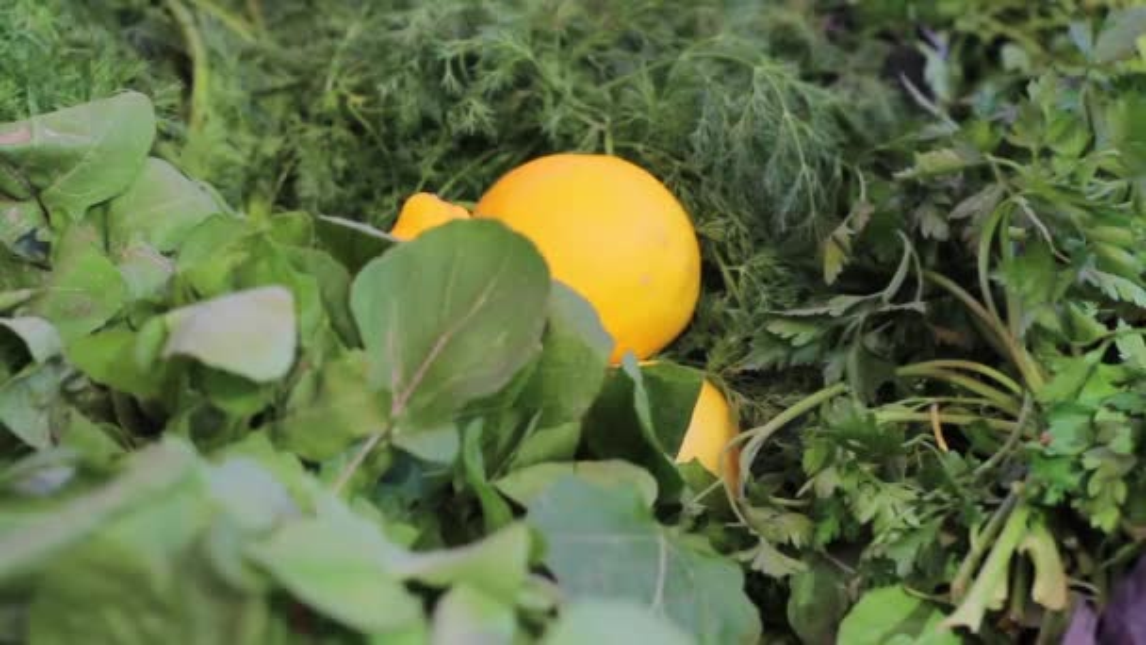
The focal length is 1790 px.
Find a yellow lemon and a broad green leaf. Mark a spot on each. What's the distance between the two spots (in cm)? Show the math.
Yellow lemon: pixel (607, 242), depth: about 51.2 cm
Broad green leaf: pixel (449, 317), depth: about 43.6 cm
Difference across the image: about 4.6 cm
Depth difference = 51.2 - 43.6 = 7.6 cm
Distance = sqrt(difference across the image^2 + depth difference^2) = sqrt(4.6^2 + 7.6^2) = 8.9 cm
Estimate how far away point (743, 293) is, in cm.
54.1
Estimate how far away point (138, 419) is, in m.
0.450
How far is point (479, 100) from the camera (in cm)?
57.9
